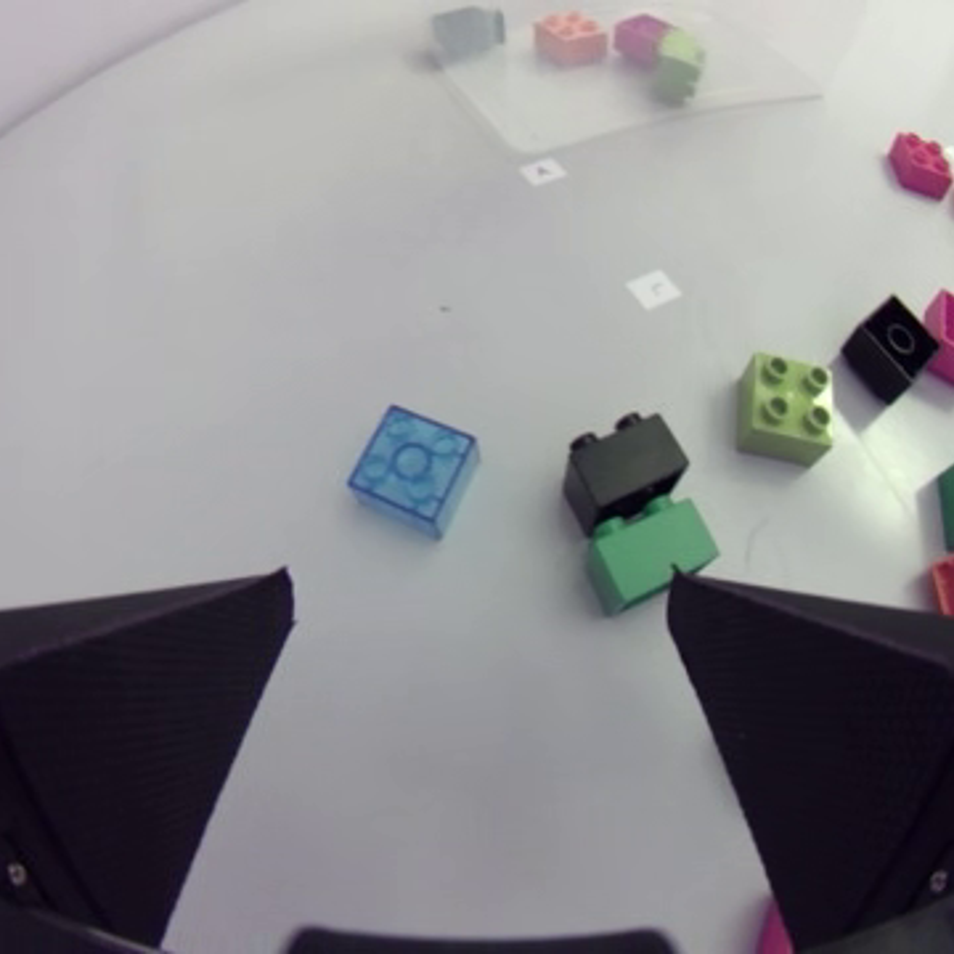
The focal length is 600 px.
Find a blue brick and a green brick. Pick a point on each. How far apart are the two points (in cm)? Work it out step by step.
Blue brick: at (417, 470), depth ≈ 18.6 cm
Green brick: at (650, 552), depth ≈ 15.8 cm
Gap across the image ≈ 6.9 cm
Depth gap = 18.6 - 15.8 = 2.8 cm
Straight-line distance = sqrt(gap across the image^2 + depth gap^2) = sqrt(6.9^2 + 2.8^2) = 7.4 cm
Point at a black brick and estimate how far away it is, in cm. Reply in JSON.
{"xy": [624, 470], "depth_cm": 16.8}
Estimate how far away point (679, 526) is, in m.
0.160
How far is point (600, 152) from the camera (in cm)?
27.2
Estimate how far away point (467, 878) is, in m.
0.147
